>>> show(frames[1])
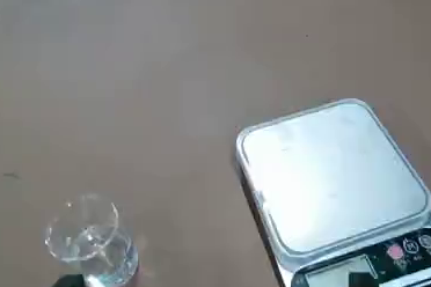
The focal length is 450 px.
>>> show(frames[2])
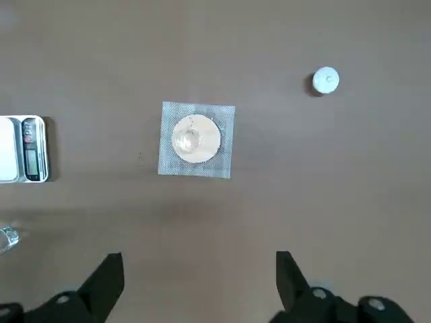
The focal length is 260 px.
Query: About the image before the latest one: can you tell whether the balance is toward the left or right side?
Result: right
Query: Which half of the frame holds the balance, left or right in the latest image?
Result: left
